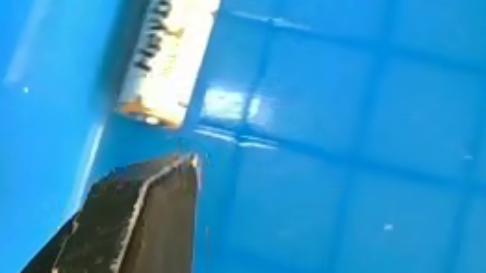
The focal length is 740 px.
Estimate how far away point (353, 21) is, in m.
0.16
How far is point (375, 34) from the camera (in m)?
0.16
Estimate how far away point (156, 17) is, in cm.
15.2
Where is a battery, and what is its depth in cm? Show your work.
Position in the image: (177, 12)
Endpoints: (150, 6), (212, 25)
Span in the image = √((212 - 150)² + (25 - 6)²) = 65 px
Real span ≈ 1.3 cm
Distance from the camera = focal length × real span / span in the image = 740 × 1.3 / 65 = 14.8 cm
